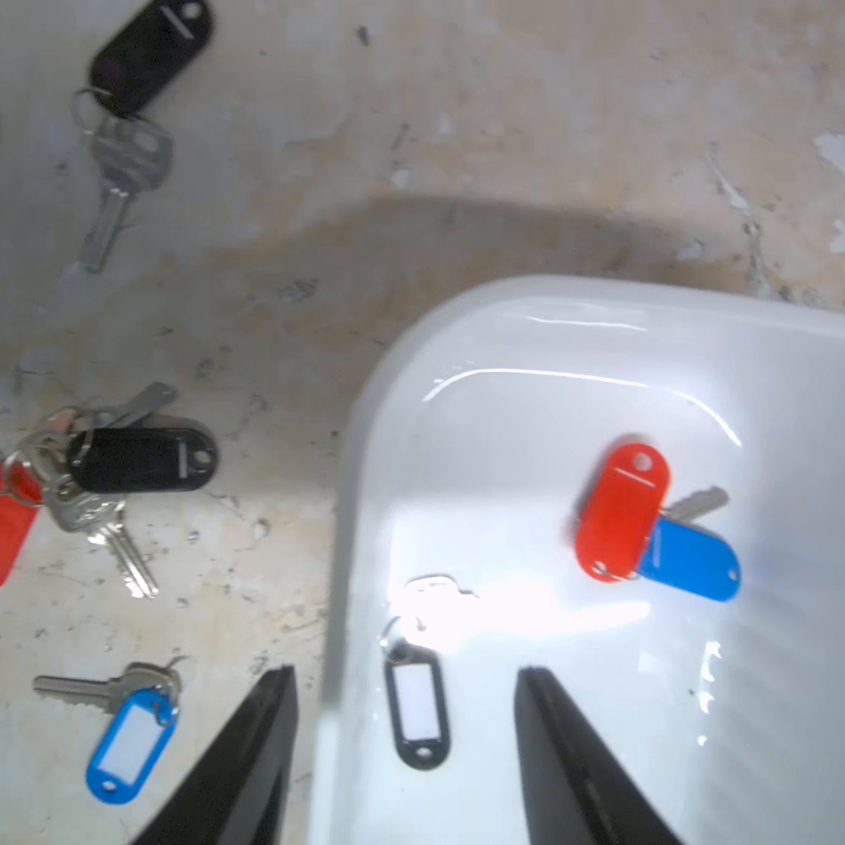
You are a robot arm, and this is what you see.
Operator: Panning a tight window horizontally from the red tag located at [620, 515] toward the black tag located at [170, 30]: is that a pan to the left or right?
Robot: left
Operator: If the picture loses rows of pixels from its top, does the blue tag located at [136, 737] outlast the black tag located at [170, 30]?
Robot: yes
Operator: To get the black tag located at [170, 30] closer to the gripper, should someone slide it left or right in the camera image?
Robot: right
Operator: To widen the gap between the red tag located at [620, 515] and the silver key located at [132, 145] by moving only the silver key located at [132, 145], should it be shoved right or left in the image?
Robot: left
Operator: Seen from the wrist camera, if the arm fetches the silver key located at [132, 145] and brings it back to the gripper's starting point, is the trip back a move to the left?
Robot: no
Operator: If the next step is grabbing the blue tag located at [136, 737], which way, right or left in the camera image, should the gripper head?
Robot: left
